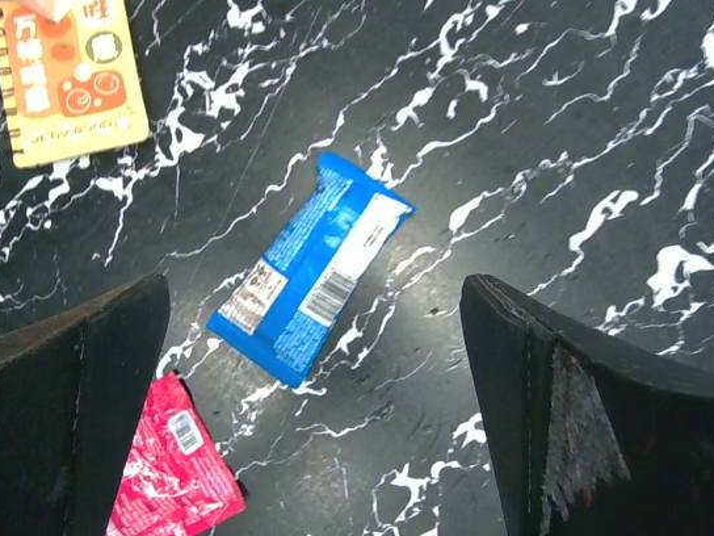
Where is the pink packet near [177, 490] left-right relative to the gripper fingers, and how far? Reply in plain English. 8.5 centimeters to the left, more or less.
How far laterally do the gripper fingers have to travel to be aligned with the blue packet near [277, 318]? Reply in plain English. Should be 2.7 centimeters to the left.
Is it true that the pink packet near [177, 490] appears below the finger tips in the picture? Yes.
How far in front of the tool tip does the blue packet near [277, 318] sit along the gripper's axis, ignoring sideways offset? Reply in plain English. Estimated 6.1 centimeters.
